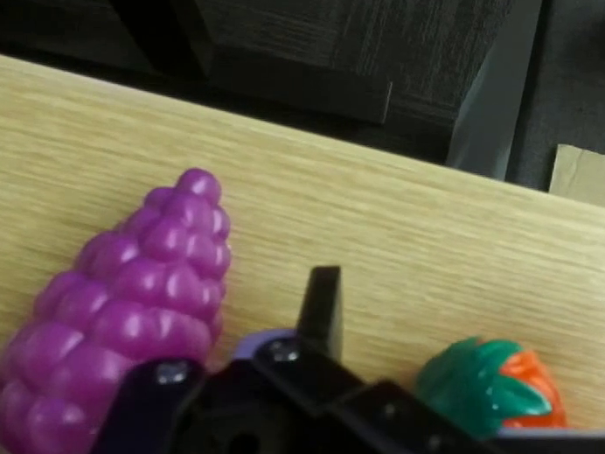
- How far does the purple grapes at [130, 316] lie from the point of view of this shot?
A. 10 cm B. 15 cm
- B. 15 cm
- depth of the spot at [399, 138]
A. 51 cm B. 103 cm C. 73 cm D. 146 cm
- B. 103 cm
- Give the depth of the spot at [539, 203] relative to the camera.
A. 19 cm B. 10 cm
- A. 19 cm
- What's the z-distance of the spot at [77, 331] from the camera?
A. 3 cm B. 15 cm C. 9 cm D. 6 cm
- B. 15 cm
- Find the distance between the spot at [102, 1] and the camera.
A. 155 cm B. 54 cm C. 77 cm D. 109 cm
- D. 109 cm
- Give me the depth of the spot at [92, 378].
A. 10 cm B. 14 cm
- B. 14 cm
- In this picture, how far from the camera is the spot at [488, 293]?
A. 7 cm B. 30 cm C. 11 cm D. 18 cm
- D. 18 cm
